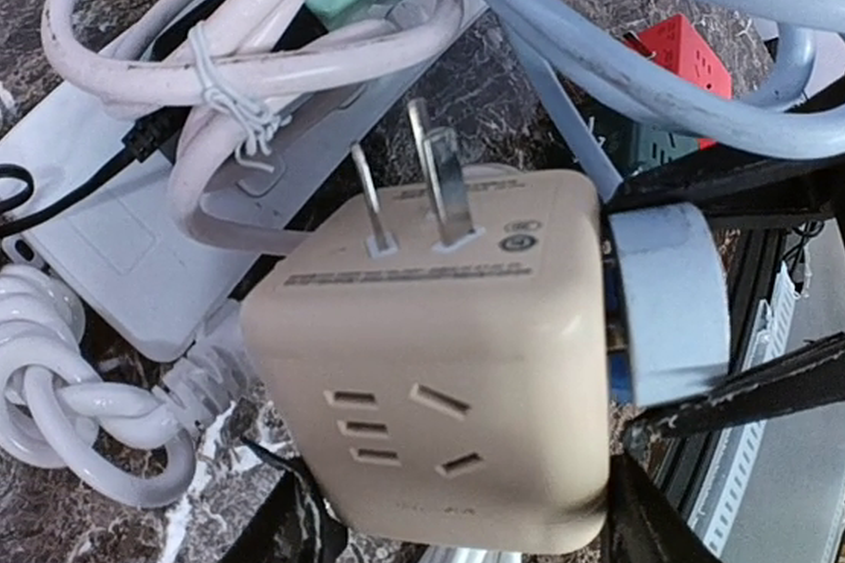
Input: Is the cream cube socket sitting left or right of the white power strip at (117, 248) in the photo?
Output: right
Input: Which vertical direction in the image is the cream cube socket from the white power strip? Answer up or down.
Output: down
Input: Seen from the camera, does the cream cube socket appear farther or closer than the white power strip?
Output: closer
